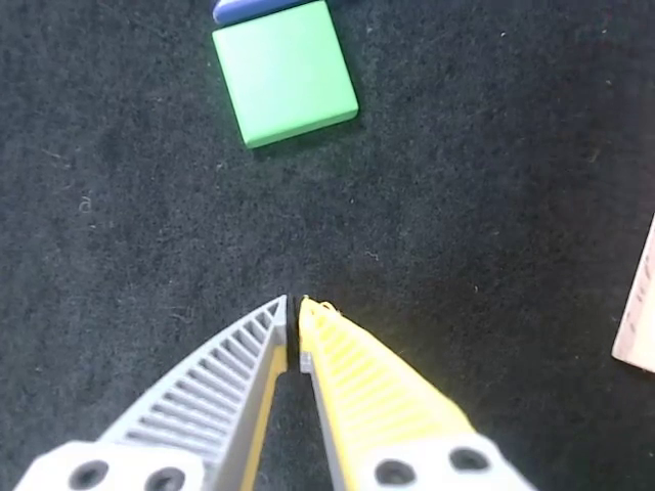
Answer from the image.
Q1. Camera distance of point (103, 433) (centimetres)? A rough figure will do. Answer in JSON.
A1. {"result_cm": 16}

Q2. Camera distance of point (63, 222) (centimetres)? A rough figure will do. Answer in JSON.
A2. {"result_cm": 16}

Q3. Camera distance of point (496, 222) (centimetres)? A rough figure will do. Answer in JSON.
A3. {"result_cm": 15}

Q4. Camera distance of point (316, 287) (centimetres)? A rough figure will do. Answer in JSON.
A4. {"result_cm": 16}

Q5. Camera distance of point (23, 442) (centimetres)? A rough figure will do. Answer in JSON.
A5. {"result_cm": 16}

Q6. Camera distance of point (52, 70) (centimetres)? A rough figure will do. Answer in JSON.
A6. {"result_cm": 17}

